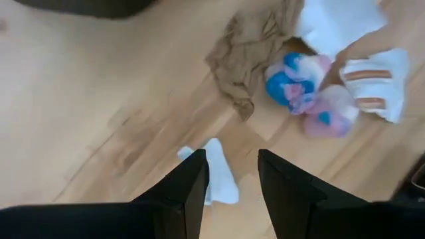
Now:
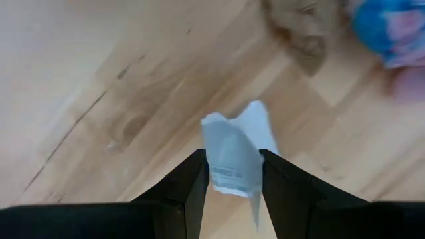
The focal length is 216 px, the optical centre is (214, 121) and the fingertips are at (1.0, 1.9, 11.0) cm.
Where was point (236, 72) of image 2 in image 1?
[200, 120]
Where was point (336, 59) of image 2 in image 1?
[264, 110]
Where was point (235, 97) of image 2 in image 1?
[199, 136]
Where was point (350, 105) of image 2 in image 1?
[279, 140]
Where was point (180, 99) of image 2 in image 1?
[163, 138]
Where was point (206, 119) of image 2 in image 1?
[181, 151]
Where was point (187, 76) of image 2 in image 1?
[167, 123]
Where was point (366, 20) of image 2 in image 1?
[272, 89]
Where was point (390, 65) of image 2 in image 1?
[293, 113]
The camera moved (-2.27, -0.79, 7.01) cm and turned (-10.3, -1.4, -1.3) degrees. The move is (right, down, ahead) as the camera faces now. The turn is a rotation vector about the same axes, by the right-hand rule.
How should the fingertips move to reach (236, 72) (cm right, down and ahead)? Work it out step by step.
Same point in image 1: (200, 120)
Lens distortion: small
Corrected for the turn = (200, 120) rotated by (10.3, 1.4, 1.3) degrees = (206, 80)
Parallax in x = 206 - 236 = -30 px
Pixels from centre = 206 - 214 = -8 px
Depth = (focal length * move right - pixels from centre * move ahead) / parallax = (216 * (-2.27) - (-8) * 7.01) / (-30) = (-490.32 - (-56.08)) / (-30) = -434.24 / (-30) = 14.5 cm
Right of the camera = (x - centre x) * depth / focal length = (236 - 214) * 14.5 / 216 = 1.5 cm
Down from the camera = (y - centre y) * depth / focal length = (72 - 121) * 14.5 / 216 = -3.3 cm
Offset = (right, down, depth) - fingertips = (1.5, -3.3, 14.5) - (1.0, 1.9, 11.0) = (0.5, -5.2, 3.5) cm
Would closing now pinch that exact spot? no
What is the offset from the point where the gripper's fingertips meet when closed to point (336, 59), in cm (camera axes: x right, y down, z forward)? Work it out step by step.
Same point in image 1: (264, 110)
Lens distortion: small
Corrected for the turn = (264, 110) rotated by (10.3, 1.4, 1.3) degrees = (272, 71)
Parallax in x = 272 - 336 = -64 px
Pixels from centre = 272 - 214 = 58 px
Depth = (focal length * move right - pixels from centre * move ahead) / parallax = (216 * (-2.27) - 58 * 7.01) / (-64) = (-490.32 - 406.58) / (-64) = -896.9 / (-64) = 14.0 cm
Right of the camera = (x - centre x) * depth / focal length = (336 - 214) * 14.0 / 216 = 7.9 cm
Down from the camera = (y - centre y) * depth / focal length = (59 - 121) * 14.0 / 216 = -4.0 cm
Offset = (right, down, depth) - fingertips = (7.9, -4.0, 14.0) - (1.0, 1.9, 11.0) = (6.9, -5.9, 3.0) cm
Would closing now pinch that exact spot? no
